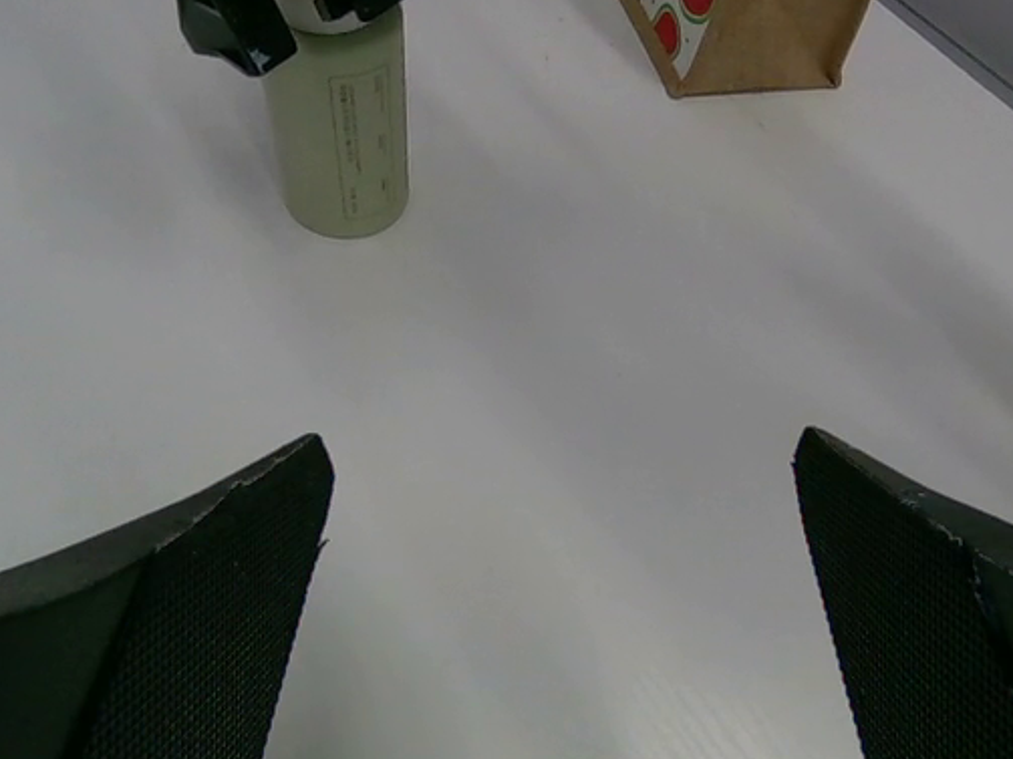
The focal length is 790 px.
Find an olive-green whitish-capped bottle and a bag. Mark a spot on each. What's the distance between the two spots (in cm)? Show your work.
Olive-green whitish-capped bottle: pixel (337, 99), depth ≈ 34.8 cm
Bag: pixel (754, 5), depth ≈ 50.5 cm
Difference in the image plane ≈ 24.9 cm
Depth difference = 50.5 − 34.8 = 15.7 cm
Straight-line distance = √(difference in the image plane² + depth difference²) = √(24.9² + 15.7²) = 29.4 cm
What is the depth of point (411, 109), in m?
0.494
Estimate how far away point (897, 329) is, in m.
0.454
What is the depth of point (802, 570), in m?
0.361
